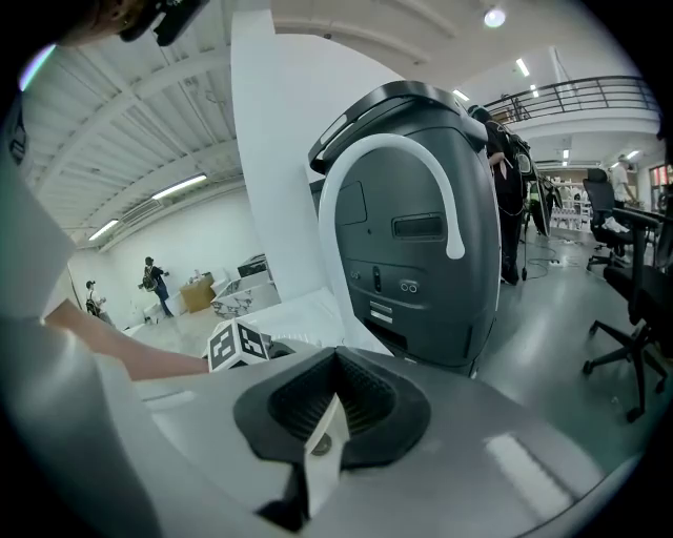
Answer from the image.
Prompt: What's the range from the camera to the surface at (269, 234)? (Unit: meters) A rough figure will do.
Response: 0.61

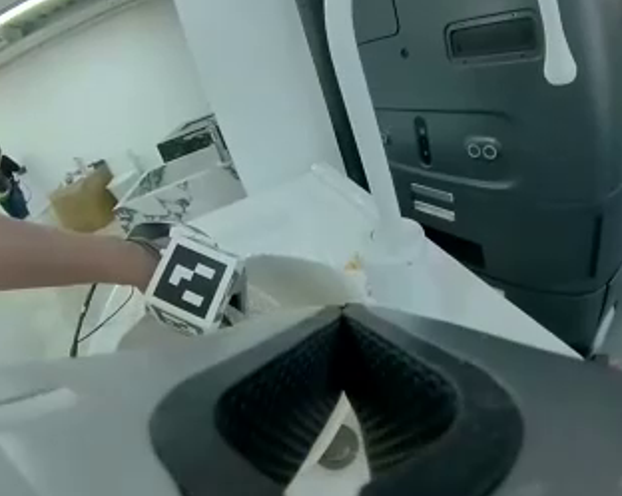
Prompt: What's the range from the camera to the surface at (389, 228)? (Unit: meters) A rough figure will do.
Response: 0.20

